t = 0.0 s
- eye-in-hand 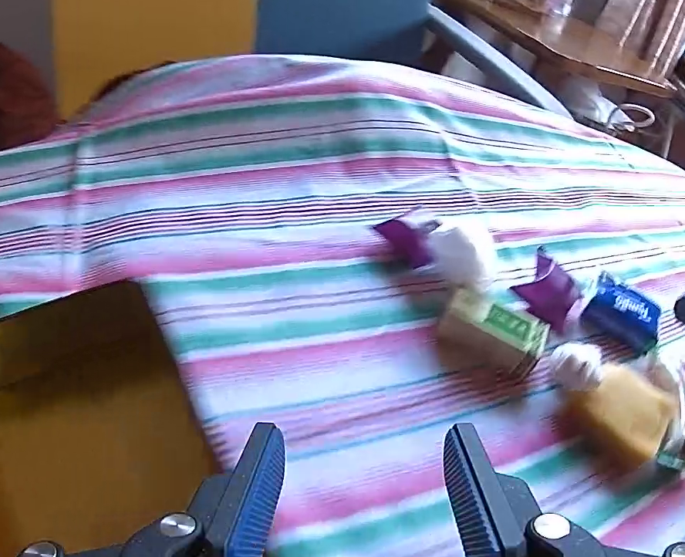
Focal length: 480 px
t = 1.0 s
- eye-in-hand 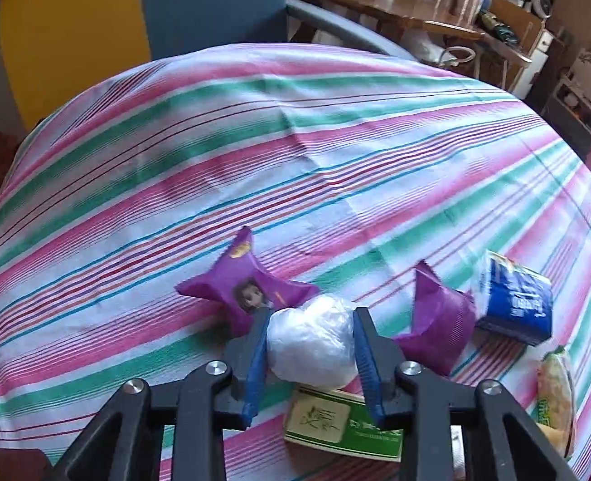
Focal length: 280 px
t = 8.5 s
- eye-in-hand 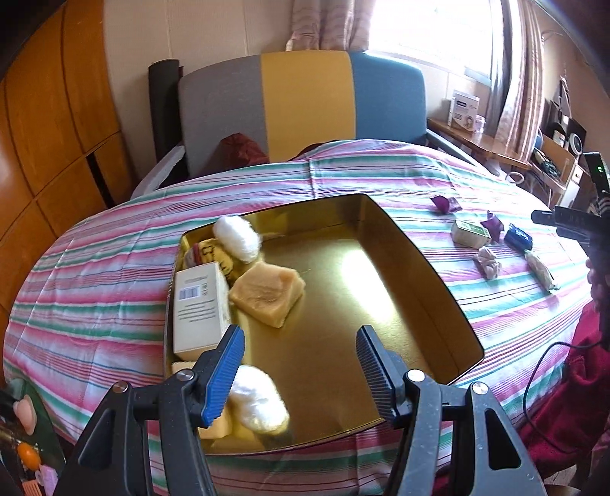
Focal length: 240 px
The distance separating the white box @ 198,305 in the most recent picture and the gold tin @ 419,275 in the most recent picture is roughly 23.7 centimetres.
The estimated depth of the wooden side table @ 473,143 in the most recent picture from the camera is 75.2 centimetres.
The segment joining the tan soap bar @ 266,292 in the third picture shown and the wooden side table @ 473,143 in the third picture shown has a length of 115.4 centimetres.
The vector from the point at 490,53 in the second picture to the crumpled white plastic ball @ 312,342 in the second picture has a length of 167.5 centimetres.
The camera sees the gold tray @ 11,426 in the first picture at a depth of 21.8 centimetres.
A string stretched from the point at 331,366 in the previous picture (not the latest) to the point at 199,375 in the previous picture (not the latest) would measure 5.2 centimetres.
